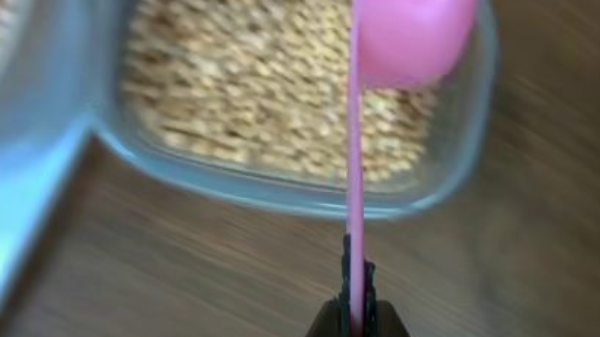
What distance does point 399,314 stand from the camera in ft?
0.88

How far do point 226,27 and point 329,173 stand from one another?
3.17 inches

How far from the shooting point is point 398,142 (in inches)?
9.31

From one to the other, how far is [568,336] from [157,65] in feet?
0.91

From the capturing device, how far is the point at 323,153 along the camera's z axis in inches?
8.83

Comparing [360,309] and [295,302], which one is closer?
[360,309]

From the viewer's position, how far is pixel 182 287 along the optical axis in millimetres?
261

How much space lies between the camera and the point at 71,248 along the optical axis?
0.26 metres

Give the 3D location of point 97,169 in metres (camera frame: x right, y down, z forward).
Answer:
(-0.101, 0.000, 0.256)

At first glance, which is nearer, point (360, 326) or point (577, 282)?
point (360, 326)

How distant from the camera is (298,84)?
0.23 meters

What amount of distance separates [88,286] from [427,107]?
196mm

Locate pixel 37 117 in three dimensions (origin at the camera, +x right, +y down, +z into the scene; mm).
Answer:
(-111, -22, 217)

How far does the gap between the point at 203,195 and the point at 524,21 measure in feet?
0.69

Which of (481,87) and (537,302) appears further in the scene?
(537,302)

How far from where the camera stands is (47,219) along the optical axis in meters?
0.26

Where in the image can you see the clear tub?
[477,107]

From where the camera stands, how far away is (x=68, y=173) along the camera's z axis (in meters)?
0.26
